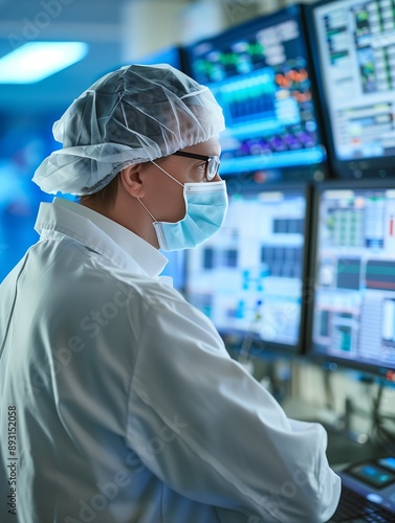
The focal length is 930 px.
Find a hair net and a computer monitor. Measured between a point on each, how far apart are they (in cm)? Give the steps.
Hair net: at (127, 127), depth ≈ 130.8 cm
Computer monitor: at (264, 97), depth ≈ 186.5 cm
Difference across the image ≈ 27.1 cm
Depth difference = 186.5 - 130.8 = 55.7 cm
Distance = √(difference across the image² + depth difference²) = √(27.1² + 55.7²) = 61.9 cm
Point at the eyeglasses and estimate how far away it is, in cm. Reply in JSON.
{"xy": [209, 164], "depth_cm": 139.0}
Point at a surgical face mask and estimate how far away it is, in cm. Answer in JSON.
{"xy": [195, 215], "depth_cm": 142.0}
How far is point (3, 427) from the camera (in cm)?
127.4
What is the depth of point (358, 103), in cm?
169.2
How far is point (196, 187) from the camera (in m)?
1.385
